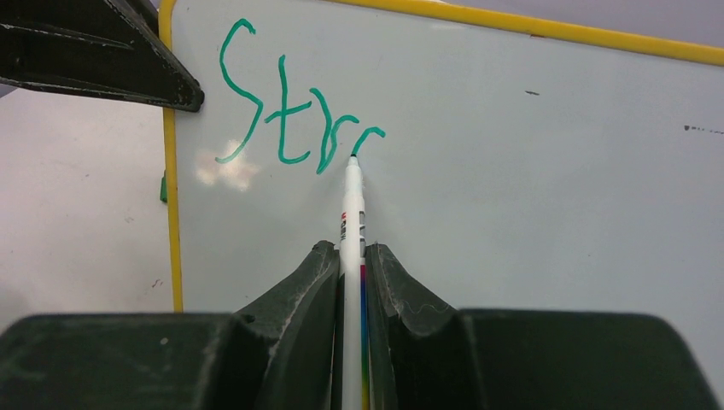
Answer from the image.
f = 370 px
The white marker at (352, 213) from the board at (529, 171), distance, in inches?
around 3.5 inches
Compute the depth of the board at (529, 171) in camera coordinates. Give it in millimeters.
around 171 millimeters
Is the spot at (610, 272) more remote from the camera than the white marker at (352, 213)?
yep
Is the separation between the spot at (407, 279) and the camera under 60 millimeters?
nope
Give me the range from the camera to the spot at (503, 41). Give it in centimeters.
around 15.4 centimeters
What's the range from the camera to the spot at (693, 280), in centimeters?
around 17.5 centimeters
